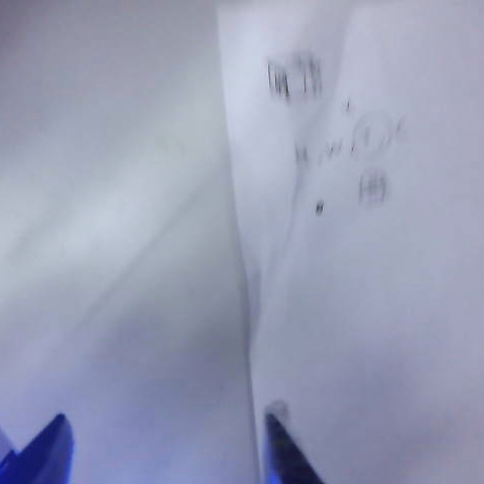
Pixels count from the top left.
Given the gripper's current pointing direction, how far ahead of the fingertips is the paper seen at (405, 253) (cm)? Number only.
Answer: 9.2
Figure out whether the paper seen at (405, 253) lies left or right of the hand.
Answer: right
